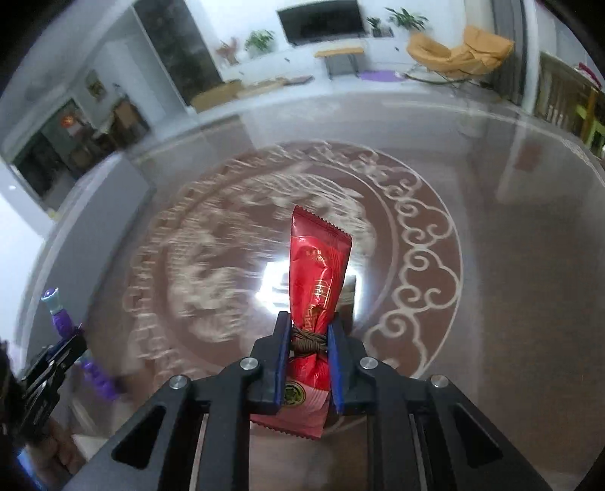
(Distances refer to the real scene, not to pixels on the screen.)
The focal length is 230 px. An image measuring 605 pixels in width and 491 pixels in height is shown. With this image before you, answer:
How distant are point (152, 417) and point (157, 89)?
448.5 centimetres

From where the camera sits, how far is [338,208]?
0.655 ft

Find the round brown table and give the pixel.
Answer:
(510, 302)

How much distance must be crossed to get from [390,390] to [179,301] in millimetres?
198

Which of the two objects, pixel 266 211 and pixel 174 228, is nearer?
pixel 266 211

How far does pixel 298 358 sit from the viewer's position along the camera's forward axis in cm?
9.8

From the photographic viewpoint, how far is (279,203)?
22.2 centimetres

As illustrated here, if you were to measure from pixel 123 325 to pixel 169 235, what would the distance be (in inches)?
4.97

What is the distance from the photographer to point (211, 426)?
4.6 cm

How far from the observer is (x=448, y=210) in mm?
169

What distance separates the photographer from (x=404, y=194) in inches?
7.48

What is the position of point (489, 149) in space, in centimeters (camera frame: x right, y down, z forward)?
(22.8, -13.7, 19.6)

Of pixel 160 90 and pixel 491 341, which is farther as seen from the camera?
pixel 160 90

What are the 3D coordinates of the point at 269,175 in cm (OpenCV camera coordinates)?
(-4.2, -9.8, 25.3)

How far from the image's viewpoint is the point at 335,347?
0.293 ft

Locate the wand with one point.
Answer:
(62, 321)

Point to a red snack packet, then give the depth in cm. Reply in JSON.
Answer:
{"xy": [317, 272], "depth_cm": 11.3}

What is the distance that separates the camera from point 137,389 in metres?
0.156

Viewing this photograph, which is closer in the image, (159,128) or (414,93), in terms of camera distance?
(414,93)

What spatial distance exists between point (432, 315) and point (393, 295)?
0.030 metres
